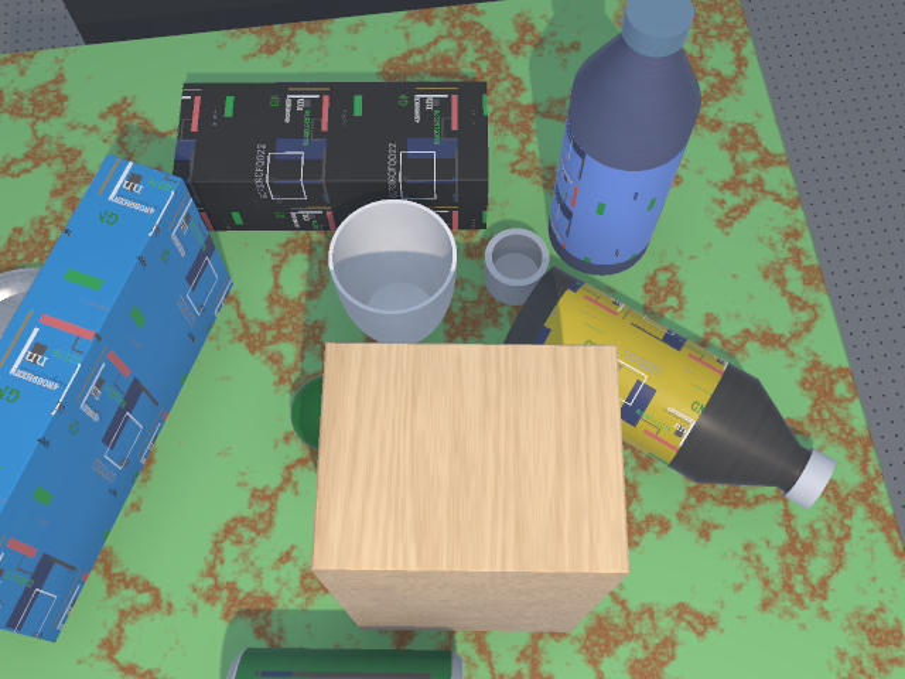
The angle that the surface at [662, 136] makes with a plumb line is 25 deg.
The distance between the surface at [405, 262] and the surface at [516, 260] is 7 cm.
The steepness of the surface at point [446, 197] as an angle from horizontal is 90 deg.
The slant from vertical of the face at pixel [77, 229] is 90 deg.
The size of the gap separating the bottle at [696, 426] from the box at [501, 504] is 3 cm.
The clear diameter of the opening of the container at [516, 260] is 3 cm.
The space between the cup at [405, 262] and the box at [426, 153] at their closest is 2 cm.
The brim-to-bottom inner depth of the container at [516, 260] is 2 cm.
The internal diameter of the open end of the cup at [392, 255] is 6 cm.
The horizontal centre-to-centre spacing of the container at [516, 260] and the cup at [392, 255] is 7 cm.
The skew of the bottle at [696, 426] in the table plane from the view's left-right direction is 32 deg.
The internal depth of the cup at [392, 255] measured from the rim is 8 cm.
